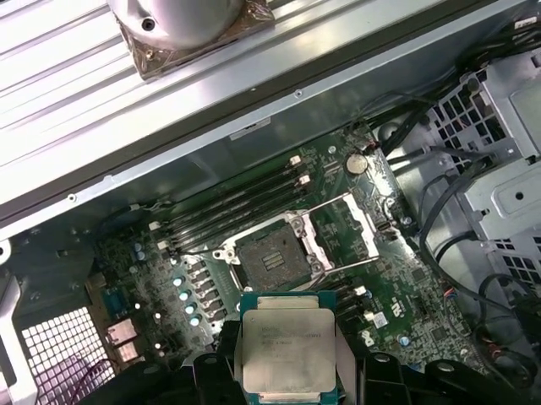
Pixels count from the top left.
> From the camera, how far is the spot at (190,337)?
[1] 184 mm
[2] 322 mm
[2] 322 mm
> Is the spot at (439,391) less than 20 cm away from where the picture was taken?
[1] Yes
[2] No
[1] Yes
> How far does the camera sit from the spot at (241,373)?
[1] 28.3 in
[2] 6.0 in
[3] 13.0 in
[2] 6.0 in
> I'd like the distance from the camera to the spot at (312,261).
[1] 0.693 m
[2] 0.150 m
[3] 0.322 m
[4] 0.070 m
[3] 0.322 m
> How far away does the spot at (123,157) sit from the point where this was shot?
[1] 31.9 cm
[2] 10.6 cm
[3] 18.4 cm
[3] 18.4 cm
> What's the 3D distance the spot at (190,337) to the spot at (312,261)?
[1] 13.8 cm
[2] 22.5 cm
[1] 13.8 cm
